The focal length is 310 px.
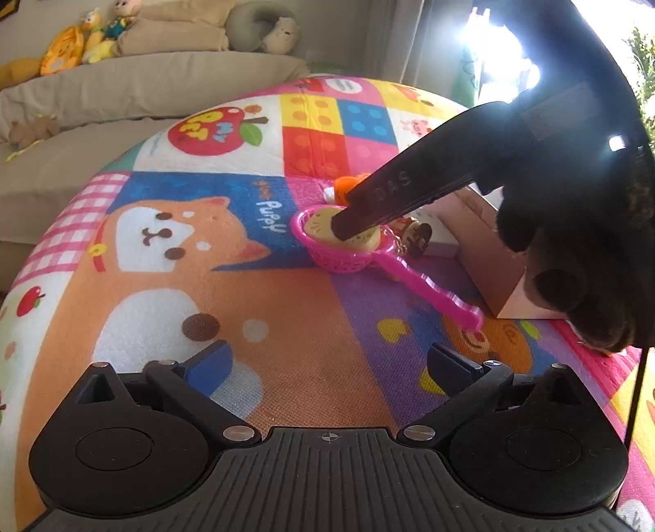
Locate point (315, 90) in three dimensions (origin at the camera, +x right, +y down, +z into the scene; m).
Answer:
(-0.023, -0.322, 0.482)

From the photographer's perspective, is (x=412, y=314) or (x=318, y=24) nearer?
(x=412, y=314)

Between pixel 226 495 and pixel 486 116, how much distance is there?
123mm

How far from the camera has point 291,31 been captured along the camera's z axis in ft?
3.17

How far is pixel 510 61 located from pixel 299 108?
2.82 metres

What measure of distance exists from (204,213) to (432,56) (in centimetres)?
115.2

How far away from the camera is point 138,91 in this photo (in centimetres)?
85.7

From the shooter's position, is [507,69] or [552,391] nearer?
[552,391]

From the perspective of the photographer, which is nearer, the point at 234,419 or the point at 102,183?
the point at 234,419

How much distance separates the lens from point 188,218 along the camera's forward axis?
0.26 m

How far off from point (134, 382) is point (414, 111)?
2.043ft

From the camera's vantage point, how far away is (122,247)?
0.21 meters

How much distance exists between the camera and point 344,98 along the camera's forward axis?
1.604ft

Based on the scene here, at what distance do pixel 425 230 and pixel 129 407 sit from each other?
0.25 meters

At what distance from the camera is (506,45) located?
174.9 cm

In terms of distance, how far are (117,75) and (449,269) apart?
131.8cm

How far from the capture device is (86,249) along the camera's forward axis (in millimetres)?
193

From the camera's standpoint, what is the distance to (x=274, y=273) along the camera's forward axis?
222 millimetres

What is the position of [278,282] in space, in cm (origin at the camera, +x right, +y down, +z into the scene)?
(-3.5, 0.9, 21.5)

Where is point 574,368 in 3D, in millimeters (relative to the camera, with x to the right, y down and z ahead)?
(210, 84, 188)

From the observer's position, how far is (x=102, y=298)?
6.35 inches

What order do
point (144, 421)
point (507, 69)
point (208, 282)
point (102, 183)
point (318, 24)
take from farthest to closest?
point (507, 69) → point (318, 24) → point (102, 183) → point (208, 282) → point (144, 421)

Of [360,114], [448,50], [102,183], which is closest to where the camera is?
[102,183]
